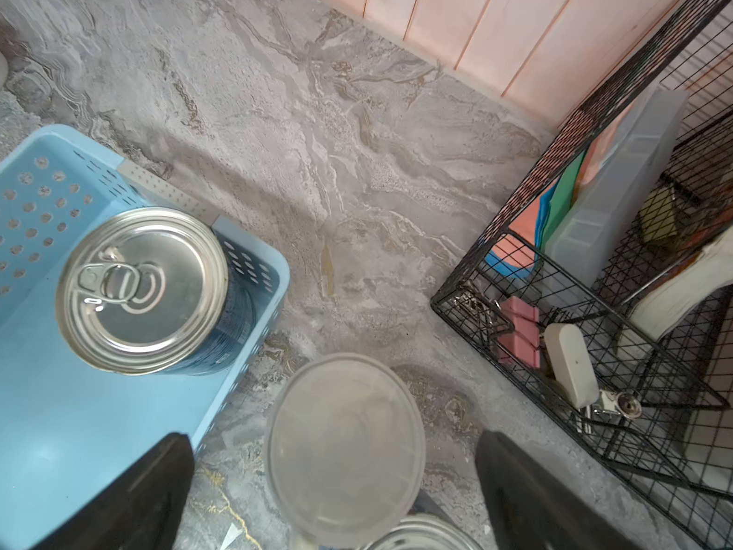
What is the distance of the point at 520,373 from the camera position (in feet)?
0.972

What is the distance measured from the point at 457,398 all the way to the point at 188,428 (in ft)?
0.738

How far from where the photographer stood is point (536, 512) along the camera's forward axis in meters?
0.073

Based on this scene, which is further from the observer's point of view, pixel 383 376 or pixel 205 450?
pixel 205 450

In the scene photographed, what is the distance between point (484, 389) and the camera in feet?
0.952

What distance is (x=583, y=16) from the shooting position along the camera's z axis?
32.4cm

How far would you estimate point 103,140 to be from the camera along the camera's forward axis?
0.979ft

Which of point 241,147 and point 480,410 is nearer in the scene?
point 480,410

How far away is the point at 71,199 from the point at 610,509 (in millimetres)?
506

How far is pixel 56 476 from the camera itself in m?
0.214

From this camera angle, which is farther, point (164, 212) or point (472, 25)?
point (472, 25)

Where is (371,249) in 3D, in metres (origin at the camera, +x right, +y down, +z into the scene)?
(0.003, -0.024, 0.312)

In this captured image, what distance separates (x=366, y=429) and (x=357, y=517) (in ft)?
0.094

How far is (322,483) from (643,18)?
1.449 ft

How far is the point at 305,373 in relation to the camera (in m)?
0.133

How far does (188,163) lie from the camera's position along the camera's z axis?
0.306 meters

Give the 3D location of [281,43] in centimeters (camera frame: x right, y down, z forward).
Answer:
(-10.6, -26.5, 37.3)
